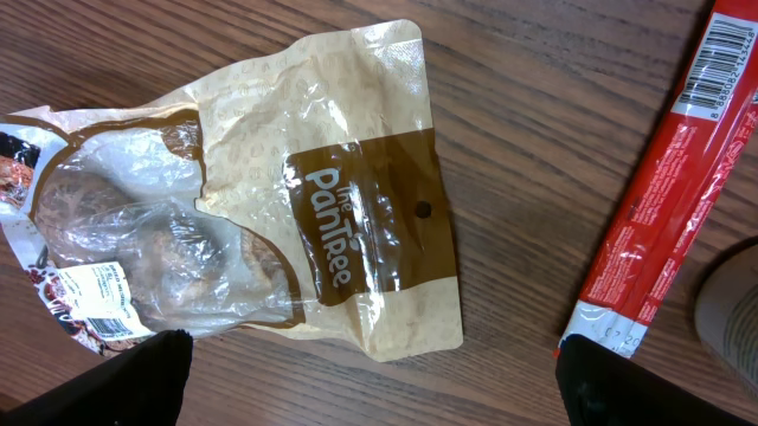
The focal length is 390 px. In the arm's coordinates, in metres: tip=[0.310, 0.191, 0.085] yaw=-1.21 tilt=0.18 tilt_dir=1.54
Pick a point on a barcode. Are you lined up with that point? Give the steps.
Barcode: pixel (717, 70)
Going straight down, the gripper lands at: (406, 230)
Offset right in the picture ≈ 0.104 m
Offset up in the picture ≈ 0.066 m
Picture right, in the arm's axes = (cos(yaw), sin(yaw)) = (cos(-1.21), sin(-1.21)) = (0.353, -0.936)
Picture up, in the arm's axes = (-sin(yaw), cos(yaw)) = (0.936, 0.353)
Move = offset right · picture right + offset up · picture up = 0.104 · (0.353, -0.936) + 0.066 · (0.936, 0.353) = (0.098, -0.074) m
New position = tip + move = (0.310, 0.191) + (0.098, -0.074) = (0.408, 0.117) m
Distance to move = √(0.098² + (-0.074)²) = 0.123 m
Lined up (within 0.02 m)? 0.123 ≥ 0.02, so no
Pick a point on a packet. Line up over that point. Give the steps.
Packet: pixel (706, 128)
Going straight down, the gripper lands at: (406, 230)
Offset right in the picture ≈ 0.105 m
Offset up in the picture ≈ 0.047 m
Picture right, in the arm's axes = (cos(yaw), sin(yaw)) = (cos(-1.21), sin(-1.21)) = (0.353, -0.936)
Picture up, in the arm's axes = (-sin(yaw), cos(yaw)) = (0.936, 0.353)
Move = offset right · picture right + offset up · picture up = 0.105 · (0.353, -0.936) + 0.047 · (0.936, 0.353) = (0.081, -0.082) m
New position = tip + move = (0.310, 0.191) + (0.081, -0.082) = (0.391, 0.109) m
Distance to move = √(0.081² + (-0.082)²) = 0.115 m
Lined up to begin with (within 0.02 m)? 0.115 ≥ 0.02, so no
